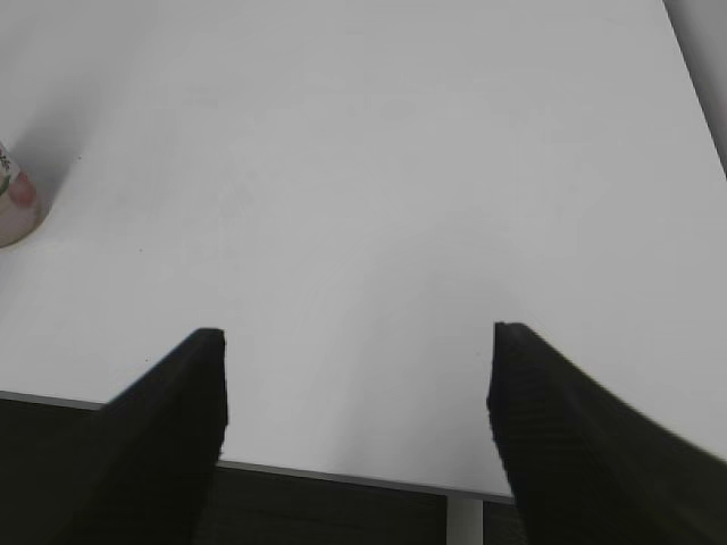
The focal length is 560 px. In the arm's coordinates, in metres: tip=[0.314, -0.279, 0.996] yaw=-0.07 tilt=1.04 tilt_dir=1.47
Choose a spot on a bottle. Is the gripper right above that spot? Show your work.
Bottle: at (21, 216)
Where the gripper would land: (332, 537)
Error right in the image ≈ -0.221 m
Error up in the image ≈ 0.202 m
Image right, in the arm's axes = (cos(yaw), sin(yaw)) = (cos(-0.07), sin(-0.07)) = (0.998, -0.070)
Image up, in the arm's axes = (-sin(yaw), cos(yaw)) = (0.070, 0.998)
Move = error right × image right + error up × image up = -0.221 × (0.998, -0.070) + 0.202 × (0.070, 0.998) = (-0.206, 0.217) m
Goal = tip + move = (0.314, -0.279) + (-0.206, 0.217) = (0.108, -0.062) m
Distance to move = √((-0.206)² + 0.217²) = 0.299 m
Lined up (within 0.02 m)? 0.299 ≥ 0.02, so no
